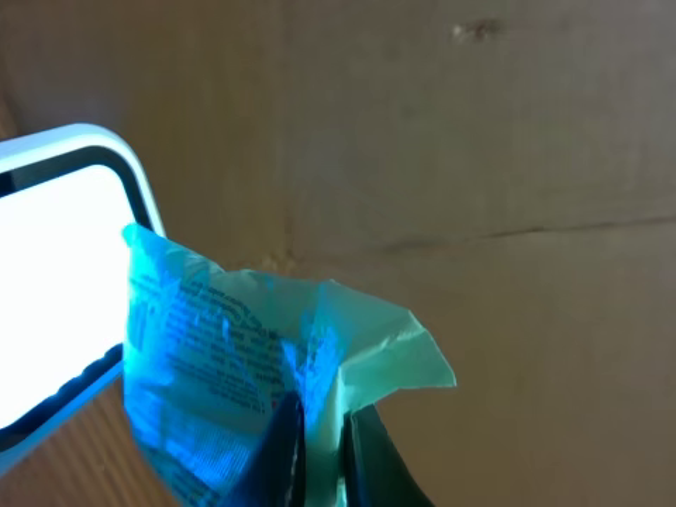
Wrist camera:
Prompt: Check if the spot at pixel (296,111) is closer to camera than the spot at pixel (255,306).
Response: no

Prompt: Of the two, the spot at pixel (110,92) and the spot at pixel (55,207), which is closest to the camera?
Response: the spot at pixel (55,207)

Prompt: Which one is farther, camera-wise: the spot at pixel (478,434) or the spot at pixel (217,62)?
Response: the spot at pixel (478,434)

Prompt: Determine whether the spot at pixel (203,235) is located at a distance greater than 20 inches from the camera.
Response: no

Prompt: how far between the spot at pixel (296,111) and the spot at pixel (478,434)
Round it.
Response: 8 inches

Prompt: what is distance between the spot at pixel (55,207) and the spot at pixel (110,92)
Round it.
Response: 4 inches

